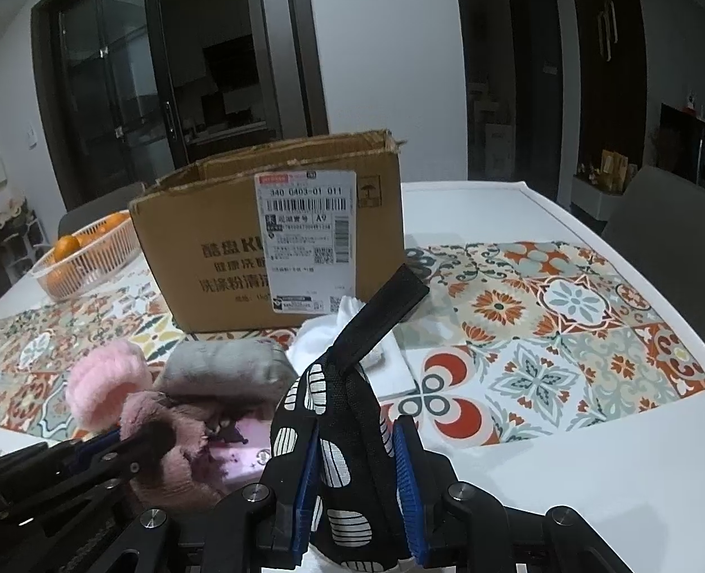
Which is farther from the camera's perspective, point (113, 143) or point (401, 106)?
point (113, 143)

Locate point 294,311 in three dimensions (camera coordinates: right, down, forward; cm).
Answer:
(-5.1, 2.1, 30.1)

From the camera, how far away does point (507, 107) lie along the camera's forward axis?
2.942m

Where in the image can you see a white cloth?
(311, 341)

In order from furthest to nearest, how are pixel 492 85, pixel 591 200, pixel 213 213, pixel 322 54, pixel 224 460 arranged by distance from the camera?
pixel 492 85 > pixel 591 200 > pixel 322 54 > pixel 213 213 > pixel 224 460

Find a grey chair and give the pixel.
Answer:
(699, 251)

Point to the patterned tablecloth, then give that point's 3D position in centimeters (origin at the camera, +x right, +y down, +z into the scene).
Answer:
(576, 330), at (20.4, 3.4, 26.7)

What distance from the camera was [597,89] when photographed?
1677 mm

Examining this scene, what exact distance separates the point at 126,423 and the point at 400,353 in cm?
19.5

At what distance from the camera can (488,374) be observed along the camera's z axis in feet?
0.791

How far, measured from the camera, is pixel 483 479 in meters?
0.169

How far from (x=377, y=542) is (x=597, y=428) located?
0.619 feet

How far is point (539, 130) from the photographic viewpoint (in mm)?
2566

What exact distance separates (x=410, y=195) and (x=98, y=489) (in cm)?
61.9

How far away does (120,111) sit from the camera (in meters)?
1.332

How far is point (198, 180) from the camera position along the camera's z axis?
37.2 cm

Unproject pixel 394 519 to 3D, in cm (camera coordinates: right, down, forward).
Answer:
(1.3, 7.2, 9.0)

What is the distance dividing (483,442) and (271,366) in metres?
0.139

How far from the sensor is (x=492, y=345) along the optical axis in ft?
0.873

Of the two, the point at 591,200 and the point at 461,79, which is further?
the point at 591,200
